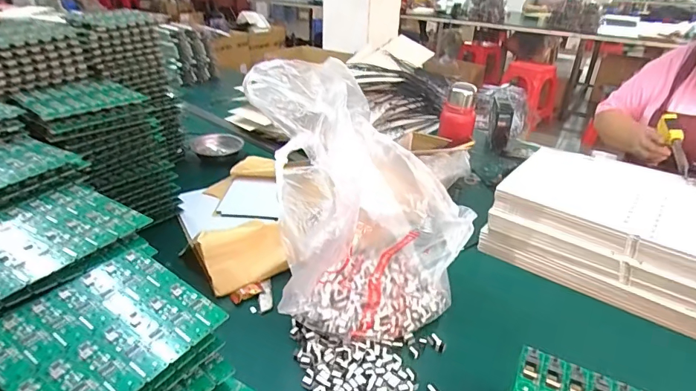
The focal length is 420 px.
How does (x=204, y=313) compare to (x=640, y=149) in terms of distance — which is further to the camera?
(x=640, y=149)

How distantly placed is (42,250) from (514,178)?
66.6 cm

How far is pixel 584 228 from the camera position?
2.101ft

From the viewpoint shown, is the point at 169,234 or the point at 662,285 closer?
the point at 662,285

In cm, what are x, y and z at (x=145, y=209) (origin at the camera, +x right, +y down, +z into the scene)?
(-35.8, 2.6, 75.1)

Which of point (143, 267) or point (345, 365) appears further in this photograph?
point (345, 365)

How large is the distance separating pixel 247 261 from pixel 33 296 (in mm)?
309

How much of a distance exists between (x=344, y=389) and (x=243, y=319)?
0.592 feet

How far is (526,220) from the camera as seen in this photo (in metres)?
0.687

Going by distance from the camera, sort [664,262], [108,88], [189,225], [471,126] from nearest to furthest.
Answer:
[664,262] → [108,88] → [189,225] → [471,126]

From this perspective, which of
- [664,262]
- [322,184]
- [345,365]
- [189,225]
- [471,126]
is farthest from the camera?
[471,126]

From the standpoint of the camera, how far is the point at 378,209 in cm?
56.5

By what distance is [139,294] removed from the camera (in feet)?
1.289

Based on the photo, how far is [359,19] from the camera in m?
2.464

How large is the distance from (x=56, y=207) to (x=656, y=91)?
4.454 ft

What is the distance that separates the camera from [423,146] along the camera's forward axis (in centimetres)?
110.9

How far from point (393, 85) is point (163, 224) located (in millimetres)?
737

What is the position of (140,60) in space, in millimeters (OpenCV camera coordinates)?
(-422, -274, 862)

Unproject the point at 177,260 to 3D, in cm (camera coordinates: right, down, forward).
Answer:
(-28.5, 10.9, 70.9)

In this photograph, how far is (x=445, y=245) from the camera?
0.623m

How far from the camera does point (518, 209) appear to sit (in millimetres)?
692

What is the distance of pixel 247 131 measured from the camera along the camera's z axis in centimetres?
113.8

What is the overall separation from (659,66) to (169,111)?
4.118ft
